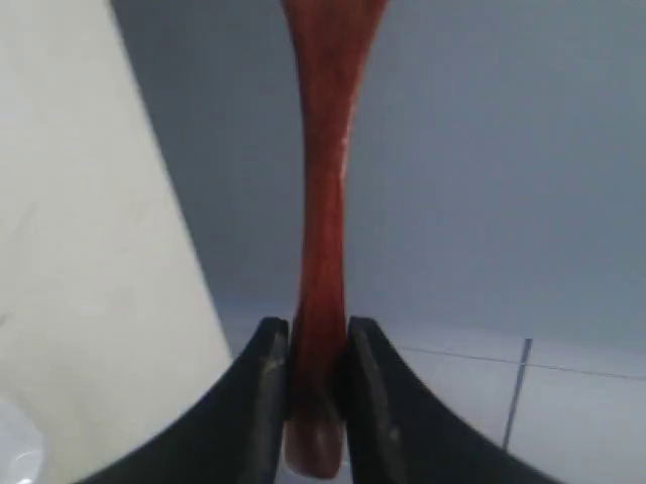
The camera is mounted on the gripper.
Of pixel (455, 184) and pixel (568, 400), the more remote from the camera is pixel (568, 400).
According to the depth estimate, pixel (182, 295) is 50 cm from the camera.
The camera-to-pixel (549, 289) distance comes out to 75 cm.
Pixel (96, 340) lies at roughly 38 cm from the camera.
